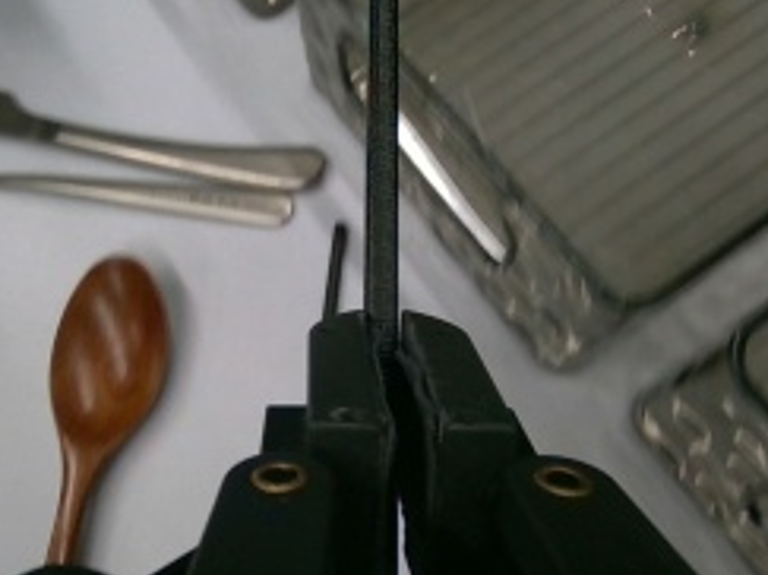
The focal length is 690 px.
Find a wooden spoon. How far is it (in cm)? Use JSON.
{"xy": [109, 345], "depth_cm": 23.0}
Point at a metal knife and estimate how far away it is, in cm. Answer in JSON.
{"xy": [282, 169], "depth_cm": 25.4}
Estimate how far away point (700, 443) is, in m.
0.184
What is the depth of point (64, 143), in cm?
27.3
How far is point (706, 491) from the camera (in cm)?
19.8
